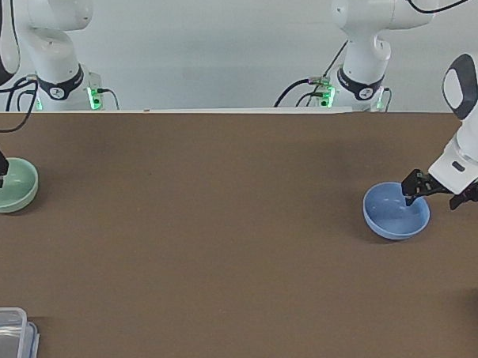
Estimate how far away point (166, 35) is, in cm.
177.4
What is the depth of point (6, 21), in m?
0.759
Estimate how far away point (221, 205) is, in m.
1.082
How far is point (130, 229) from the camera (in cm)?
104.0
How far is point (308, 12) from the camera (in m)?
1.726
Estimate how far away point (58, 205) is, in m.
1.071
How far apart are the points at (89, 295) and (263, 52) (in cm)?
126.2
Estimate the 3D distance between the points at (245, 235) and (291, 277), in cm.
13.4
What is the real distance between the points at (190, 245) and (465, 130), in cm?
55.1
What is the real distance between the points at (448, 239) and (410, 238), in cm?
8.6
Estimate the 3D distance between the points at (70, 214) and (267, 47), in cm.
112.5
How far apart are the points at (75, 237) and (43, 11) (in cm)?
51.3
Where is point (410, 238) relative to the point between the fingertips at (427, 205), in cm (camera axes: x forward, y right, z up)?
2.2, -2.7, -6.8
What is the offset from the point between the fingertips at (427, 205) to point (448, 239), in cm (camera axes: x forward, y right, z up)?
3.3, 5.9, -7.2
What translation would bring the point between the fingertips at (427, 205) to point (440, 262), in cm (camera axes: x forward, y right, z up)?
0.0, 2.6, -11.8
